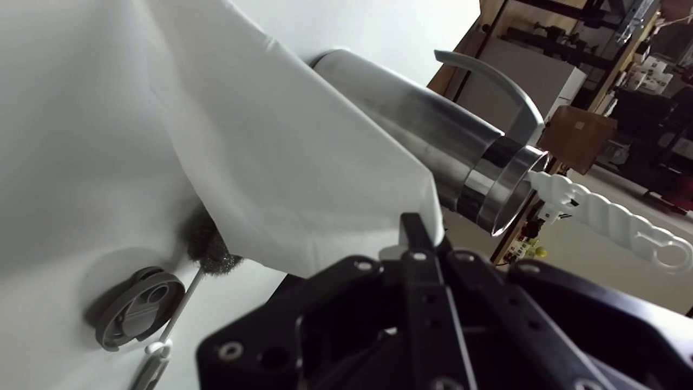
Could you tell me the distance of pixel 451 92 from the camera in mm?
2473

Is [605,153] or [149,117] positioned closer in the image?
[149,117]

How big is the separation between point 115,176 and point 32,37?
11.4cm

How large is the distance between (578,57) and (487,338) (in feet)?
9.831

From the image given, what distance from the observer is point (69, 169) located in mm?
286

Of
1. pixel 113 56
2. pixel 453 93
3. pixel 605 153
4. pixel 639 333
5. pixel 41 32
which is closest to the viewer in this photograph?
pixel 639 333

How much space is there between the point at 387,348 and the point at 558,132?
2541 millimetres

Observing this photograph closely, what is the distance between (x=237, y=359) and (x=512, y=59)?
2.598m

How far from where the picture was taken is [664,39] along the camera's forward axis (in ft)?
10.446

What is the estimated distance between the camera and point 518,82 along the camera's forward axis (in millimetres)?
2323

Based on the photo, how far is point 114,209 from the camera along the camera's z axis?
1.085ft

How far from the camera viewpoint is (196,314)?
19.03 inches

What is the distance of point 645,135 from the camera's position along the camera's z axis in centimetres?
283.6

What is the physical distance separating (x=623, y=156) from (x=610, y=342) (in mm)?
3514

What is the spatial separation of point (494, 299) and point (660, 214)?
3.442m

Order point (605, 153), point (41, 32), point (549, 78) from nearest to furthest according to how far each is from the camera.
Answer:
1. point (41, 32)
2. point (549, 78)
3. point (605, 153)

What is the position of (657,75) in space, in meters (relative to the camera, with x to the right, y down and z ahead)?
(2.009, -0.791, 2.582)

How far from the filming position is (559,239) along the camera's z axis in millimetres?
2839

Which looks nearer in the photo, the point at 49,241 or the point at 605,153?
the point at 49,241

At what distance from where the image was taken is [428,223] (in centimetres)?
15.9

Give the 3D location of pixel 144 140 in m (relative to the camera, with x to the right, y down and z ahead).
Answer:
(-0.162, -0.045, 0.317)

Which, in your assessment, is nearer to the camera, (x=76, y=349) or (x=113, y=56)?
(x=113, y=56)

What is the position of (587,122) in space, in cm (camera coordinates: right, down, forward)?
(132.5, -41.6, 219.8)
